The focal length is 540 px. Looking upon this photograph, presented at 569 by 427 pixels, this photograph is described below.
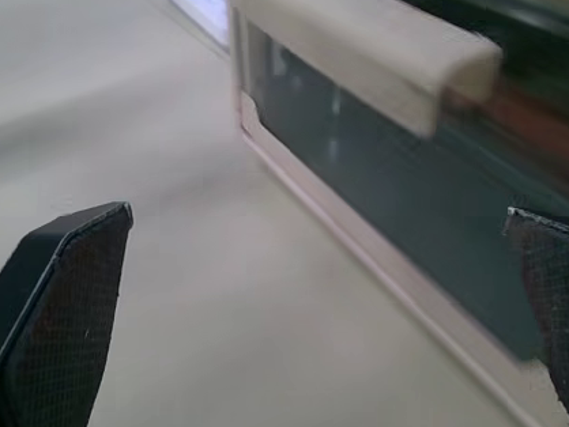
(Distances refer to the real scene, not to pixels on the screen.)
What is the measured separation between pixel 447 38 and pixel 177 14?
0.490 meters

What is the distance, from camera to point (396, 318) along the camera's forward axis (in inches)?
11.48

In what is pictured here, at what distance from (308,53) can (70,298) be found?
0.183 m

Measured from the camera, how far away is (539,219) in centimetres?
9.5

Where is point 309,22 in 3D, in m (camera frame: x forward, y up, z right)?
(0.221, 0.079, 0.010)

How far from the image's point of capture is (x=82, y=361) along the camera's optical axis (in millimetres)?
75

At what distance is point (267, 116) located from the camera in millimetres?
340

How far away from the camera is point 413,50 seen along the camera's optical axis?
0.182 m

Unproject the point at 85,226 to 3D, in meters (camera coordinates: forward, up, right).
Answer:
(0.081, -0.002, -0.031)

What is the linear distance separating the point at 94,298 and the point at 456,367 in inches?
8.90

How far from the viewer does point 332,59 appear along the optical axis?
8.49 inches

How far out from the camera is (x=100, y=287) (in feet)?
0.274

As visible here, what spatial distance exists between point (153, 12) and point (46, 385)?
2.018 ft

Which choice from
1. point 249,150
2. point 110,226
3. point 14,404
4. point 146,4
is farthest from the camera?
point 146,4

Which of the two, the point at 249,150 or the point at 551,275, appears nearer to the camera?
the point at 551,275

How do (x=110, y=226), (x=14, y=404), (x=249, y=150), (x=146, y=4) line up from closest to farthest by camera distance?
(x=14, y=404) → (x=110, y=226) → (x=249, y=150) → (x=146, y=4)

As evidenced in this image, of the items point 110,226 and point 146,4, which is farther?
point 146,4

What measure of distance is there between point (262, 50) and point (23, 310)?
27.8cm

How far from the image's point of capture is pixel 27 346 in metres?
0.060

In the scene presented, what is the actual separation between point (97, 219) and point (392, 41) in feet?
0.447

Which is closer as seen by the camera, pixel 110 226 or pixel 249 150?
pixel 110 226

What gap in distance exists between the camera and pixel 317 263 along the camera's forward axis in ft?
1.060

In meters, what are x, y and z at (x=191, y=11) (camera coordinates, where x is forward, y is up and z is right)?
(0.581, 0.225, -0.103)
